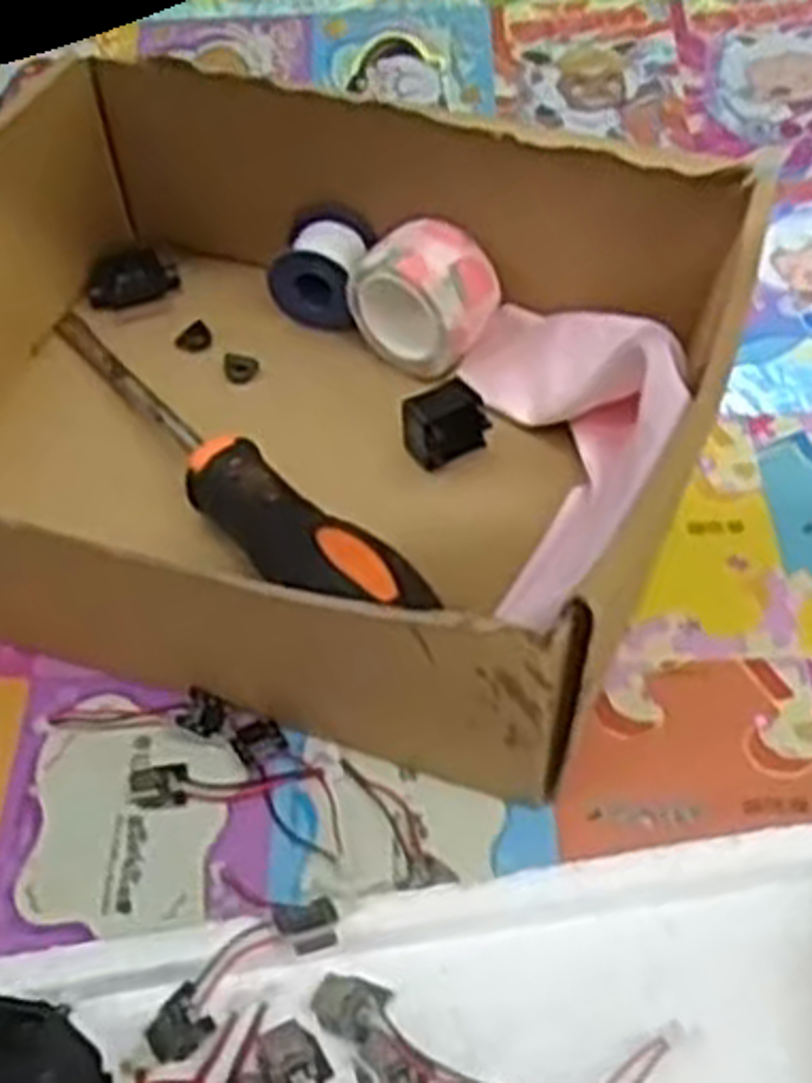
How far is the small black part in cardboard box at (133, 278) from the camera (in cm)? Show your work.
Opposite edges: (85, 289), (176, 267)
Real span ≈ 3.0 cm
Span in pixels = √((176 − 85)² + (289 − 267)²) = 94 px
Focal length ≈ 1490 px
Depth = focal length × real span ÷ span in pixels = 1490 × 3.0 ÷ 94 = 47.6 cm
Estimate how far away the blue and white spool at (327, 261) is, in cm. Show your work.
Opposite edges: (332, 206), (305, 327)
Real span ≈ 3.9 cm
Span in pixels = √((332 − 305)² + (327 − 206)²) = 124 px
Depth = focal length × real span ÷ span in pixels = 1490 × 3.9 ÷ 124 = 46.9 cm
